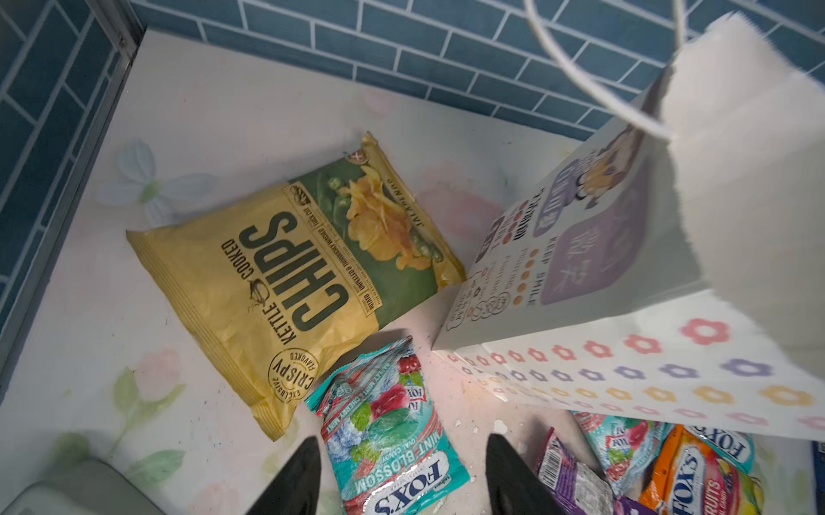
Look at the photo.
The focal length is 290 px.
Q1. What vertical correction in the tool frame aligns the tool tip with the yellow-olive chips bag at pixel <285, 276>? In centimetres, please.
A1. down 3.6 cm

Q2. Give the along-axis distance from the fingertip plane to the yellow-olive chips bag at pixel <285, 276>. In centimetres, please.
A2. 19.2 cm

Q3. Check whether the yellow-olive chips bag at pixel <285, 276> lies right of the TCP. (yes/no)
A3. no

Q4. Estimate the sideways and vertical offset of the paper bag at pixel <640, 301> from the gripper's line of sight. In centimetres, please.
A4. right 10.4 cm; up 2.4 cm

